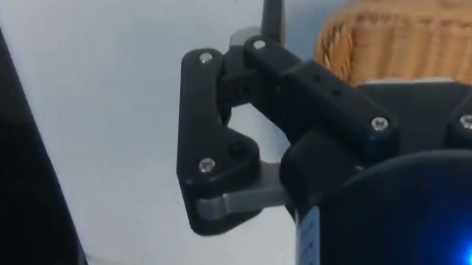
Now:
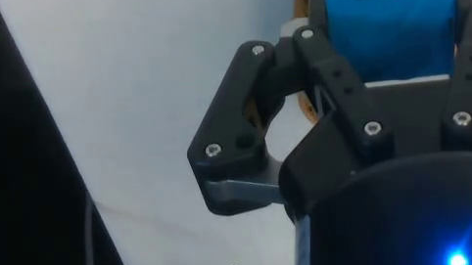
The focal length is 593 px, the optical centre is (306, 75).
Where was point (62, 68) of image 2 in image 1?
[76, 136]
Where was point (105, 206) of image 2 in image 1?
[96, 259]
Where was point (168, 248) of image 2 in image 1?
out of view
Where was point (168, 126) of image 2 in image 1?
[169, 188]
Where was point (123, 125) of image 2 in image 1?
[127, 187]
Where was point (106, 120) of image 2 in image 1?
[111, 182]
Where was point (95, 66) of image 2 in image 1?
[108, 135]
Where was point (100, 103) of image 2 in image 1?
[108, 167]
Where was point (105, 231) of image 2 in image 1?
out of view
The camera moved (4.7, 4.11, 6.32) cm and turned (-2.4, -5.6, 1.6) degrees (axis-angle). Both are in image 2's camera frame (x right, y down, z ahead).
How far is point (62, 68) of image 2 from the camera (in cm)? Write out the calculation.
In image 1: (76, 136)
Lens distortion: small
Corrected for the turn = (76, 136) rotated by (2.4, 5.6, -1.6) degrees = (142, 115)
Parallax in x = 142 - 62 = 80 px
Pixels from centre = 142 - 306 = -164 px
Depth = (focal length * move right - pixels from centre * move ahead) / parallax = (593 * 4.7 - (-164) * 6.32) / 80 = (2787.1 - (-1036.48)) / 80 = 3823.58 / 80 = 47.8 cm
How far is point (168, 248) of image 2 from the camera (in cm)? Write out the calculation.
In image 1: out of view, so can't triangulate
Depth by eye ~ 61.4 cm
